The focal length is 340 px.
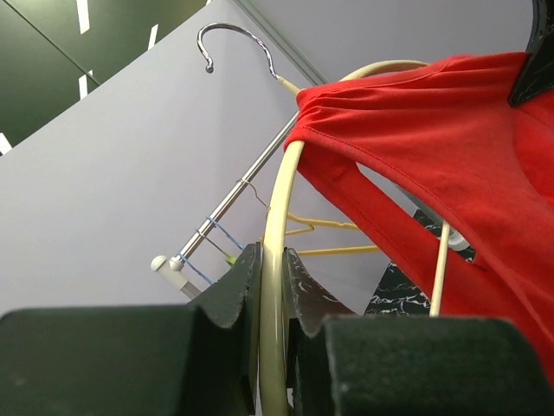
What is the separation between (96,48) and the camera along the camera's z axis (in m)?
2.698

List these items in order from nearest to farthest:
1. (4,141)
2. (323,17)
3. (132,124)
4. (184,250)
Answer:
1. (184,250)
2. (132,124)
3. (323,17)
4. (4,141)

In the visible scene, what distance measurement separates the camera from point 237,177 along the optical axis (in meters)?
0.903

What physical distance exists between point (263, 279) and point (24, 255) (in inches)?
29.23

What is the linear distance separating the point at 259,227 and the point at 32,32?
272.7 centimetres

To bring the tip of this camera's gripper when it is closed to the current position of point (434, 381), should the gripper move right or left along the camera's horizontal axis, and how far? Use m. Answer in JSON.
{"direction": "right", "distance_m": 0.016}

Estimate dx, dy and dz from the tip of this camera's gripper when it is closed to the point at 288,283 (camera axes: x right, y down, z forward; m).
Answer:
(0.005, 0.003, -0.047)

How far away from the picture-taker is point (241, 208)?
89.1 cm

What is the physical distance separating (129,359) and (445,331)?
30 mm

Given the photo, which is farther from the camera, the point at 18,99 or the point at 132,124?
the point at 18,99

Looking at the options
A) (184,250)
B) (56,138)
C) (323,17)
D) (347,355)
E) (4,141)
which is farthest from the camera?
(4,141)

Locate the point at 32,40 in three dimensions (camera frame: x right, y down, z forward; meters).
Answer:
(-1.810, -1.258, 2.461)

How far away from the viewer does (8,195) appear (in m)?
0.675

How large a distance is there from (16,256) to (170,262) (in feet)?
1.197

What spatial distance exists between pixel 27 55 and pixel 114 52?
2.019 feet

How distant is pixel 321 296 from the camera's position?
8.9 centimetres

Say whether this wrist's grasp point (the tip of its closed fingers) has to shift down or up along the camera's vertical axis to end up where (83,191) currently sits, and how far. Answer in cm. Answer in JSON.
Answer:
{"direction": "up", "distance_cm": 6.3}

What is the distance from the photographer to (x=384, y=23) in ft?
2.738

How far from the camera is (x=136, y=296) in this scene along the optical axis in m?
0.740

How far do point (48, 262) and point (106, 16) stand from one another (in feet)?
9.378

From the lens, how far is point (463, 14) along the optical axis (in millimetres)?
729

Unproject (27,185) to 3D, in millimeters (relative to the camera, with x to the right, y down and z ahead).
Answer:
(-521, -53, 693)

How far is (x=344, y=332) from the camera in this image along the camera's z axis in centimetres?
3.8

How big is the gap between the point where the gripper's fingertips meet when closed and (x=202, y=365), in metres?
0.104

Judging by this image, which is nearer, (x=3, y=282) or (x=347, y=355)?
(x=347, y=355)

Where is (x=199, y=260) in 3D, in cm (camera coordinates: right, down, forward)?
(-19.1, 11.9, 81.7)

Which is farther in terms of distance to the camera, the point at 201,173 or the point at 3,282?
the point at 201,173
